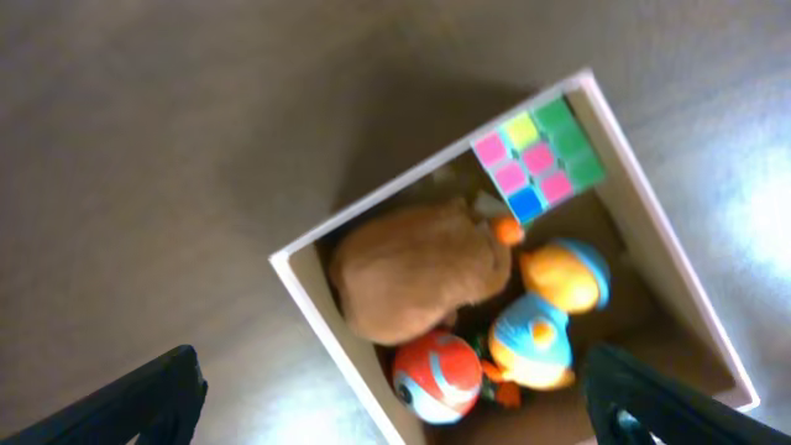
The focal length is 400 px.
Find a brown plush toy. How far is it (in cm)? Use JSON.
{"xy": [422, 263], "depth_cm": 23.4}
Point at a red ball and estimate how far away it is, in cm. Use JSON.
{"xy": [438, 375], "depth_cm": 24.5}
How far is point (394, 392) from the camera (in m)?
0.27
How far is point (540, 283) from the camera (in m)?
0.26
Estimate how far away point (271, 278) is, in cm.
34.4
